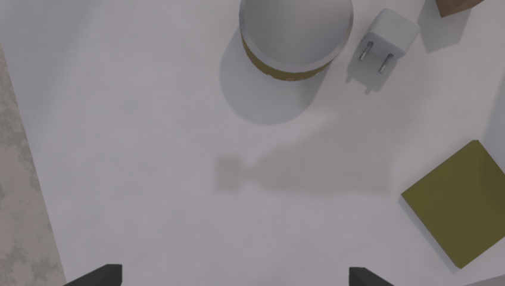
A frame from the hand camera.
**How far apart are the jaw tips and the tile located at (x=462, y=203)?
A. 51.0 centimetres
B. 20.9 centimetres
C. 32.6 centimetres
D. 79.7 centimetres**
B.

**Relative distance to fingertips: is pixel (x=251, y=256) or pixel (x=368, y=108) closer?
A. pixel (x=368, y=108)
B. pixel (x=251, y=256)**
B.

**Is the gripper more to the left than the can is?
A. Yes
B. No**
A.

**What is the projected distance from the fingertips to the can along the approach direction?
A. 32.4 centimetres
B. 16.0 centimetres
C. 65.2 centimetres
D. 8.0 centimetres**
D.

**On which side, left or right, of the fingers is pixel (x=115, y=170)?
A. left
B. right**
A.

